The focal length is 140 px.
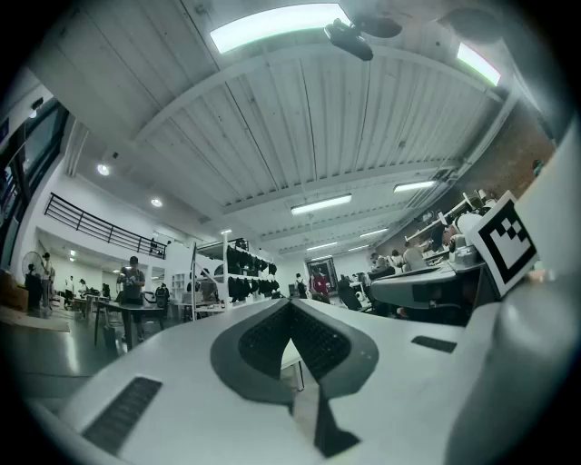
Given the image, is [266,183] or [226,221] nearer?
[266,183]

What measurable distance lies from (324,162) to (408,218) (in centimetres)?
472.2

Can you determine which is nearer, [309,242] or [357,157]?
[357,157]

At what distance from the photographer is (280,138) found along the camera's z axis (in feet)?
5.25

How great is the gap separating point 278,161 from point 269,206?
123.9cm

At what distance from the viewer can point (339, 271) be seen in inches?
226.32

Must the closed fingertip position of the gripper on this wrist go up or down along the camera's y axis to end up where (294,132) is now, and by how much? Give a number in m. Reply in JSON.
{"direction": "up", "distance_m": 1.353}

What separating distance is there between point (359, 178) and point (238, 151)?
2116 mm

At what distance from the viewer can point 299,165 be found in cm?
205.2

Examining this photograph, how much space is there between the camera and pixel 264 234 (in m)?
4.48

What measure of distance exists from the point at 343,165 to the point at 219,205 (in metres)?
2.54

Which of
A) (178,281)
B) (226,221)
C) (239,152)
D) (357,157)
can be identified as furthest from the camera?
(178,281)

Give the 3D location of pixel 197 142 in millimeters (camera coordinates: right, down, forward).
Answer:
(-1177, -1153, 1361)

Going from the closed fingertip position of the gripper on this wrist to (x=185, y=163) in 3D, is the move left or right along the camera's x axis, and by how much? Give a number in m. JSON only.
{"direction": "left", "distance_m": 1.515}

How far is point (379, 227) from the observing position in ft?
16.17

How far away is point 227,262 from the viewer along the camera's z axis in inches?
66.31

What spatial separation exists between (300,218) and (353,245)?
292.0 cm

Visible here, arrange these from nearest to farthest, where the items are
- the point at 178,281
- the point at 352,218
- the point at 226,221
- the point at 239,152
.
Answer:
the point at 239,152, the point at 226,221, the point at 352,218, the point at 178,281

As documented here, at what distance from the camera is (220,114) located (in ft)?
3.77

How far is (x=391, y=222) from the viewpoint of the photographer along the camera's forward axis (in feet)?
15.95

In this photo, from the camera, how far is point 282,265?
5805mm

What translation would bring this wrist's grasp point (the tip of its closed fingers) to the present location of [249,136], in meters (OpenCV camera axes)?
(-0.526, -1.271, 1.384)

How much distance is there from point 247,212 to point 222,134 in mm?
1865

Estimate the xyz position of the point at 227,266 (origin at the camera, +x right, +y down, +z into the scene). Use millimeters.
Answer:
(-824, 446, 1686)

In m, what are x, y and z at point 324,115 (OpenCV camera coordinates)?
(0.423, -1.441, 1.362)

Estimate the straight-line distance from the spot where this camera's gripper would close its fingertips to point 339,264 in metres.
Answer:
6.29
